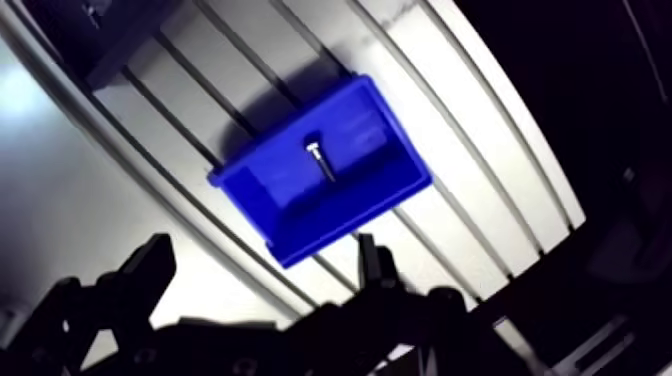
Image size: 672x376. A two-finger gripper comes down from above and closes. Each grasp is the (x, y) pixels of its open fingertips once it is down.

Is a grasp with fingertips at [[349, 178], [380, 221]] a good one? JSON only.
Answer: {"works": true}

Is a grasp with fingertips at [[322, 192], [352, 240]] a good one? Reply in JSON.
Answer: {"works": true}

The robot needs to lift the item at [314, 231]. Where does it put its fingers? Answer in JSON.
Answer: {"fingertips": [[322, 190], [352, 242]]}

